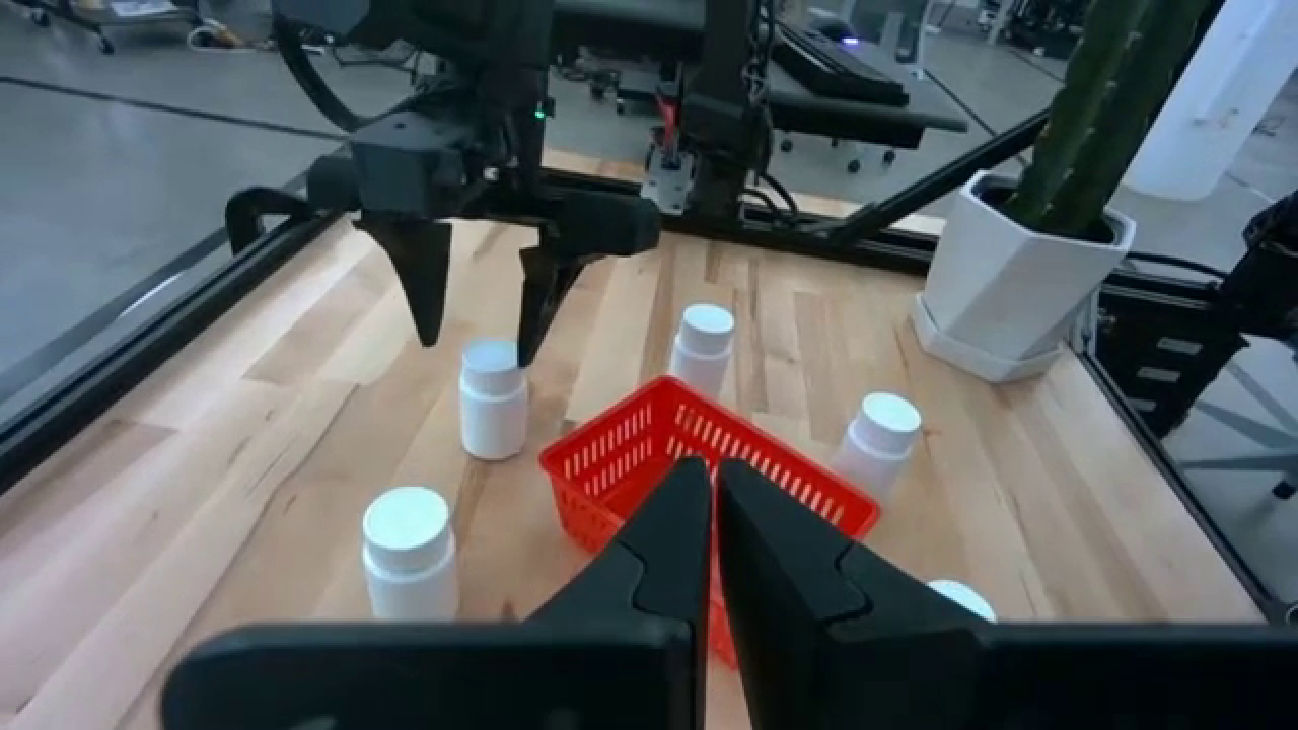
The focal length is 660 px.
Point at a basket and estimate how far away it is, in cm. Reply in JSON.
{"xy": [605, 465], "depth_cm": 38.9}
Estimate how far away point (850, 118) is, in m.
1.028
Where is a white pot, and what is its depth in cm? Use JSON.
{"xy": [1017, 276], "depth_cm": 50.4}
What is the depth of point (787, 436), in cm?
47.3
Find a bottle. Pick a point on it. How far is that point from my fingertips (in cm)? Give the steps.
Where the fingertips would meet: pixel (715, 485), depth ≈ 11.0 cm
Bottle: pixel (408, 554), depth ≈ 27.6 cm
Forward = object depth − fingertip depth = 27.6 − 11.0 = 16.6 cm
Right of the fingertips ≈ -11.4 cm
Down from the fingertips ≈ 5.8 cm
Total distance = √(forward² + right² + down²) = √(16.6² + (-11.4)² + 5.8²) = 21.0 cm
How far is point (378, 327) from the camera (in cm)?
50.7
